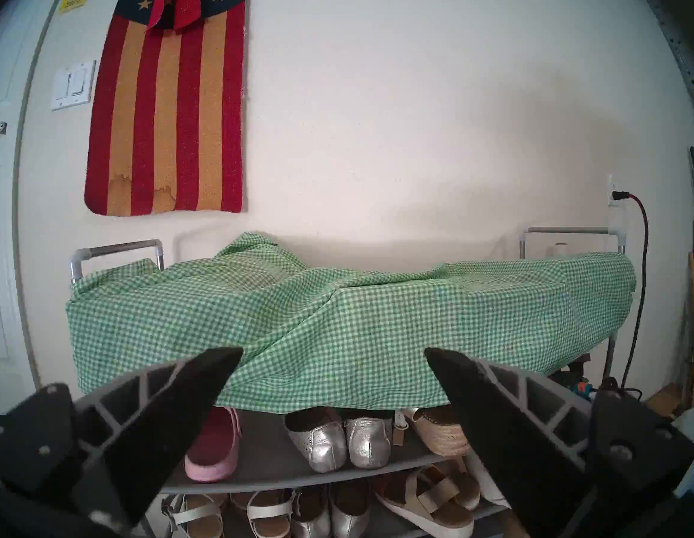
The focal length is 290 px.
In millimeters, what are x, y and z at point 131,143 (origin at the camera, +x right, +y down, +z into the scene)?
(-462, -274, 551)

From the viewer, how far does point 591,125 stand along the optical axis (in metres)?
0.792

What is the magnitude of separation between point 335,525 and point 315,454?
0.180 meters

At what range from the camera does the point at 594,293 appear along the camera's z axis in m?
0.416

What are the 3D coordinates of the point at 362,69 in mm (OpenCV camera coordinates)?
(40, -466, 644)

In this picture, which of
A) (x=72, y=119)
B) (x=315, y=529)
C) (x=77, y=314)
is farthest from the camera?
(x=72, y=119)

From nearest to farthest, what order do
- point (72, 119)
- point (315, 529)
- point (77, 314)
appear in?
point (77, 314) → point (315, 529) → point (72, 119)

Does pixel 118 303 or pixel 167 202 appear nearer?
pixel 118 303

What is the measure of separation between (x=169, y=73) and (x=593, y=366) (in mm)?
1477

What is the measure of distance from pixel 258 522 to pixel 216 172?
65.9 cm

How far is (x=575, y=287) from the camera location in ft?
1.313

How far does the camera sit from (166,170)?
574mm

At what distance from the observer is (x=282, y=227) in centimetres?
63.8

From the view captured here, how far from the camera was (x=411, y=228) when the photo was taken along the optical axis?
69.7cm

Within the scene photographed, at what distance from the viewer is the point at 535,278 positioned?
39.6 centimetres

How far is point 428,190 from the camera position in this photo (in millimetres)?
698

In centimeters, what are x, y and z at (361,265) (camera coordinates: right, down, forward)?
(3.5, -0.9, 67.9)

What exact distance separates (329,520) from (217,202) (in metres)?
0.646

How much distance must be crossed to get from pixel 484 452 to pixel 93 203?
738 millimetres

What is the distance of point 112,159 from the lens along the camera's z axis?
0.538 m

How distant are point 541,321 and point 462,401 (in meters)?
0.347

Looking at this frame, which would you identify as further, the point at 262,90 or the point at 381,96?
the point at 381,96
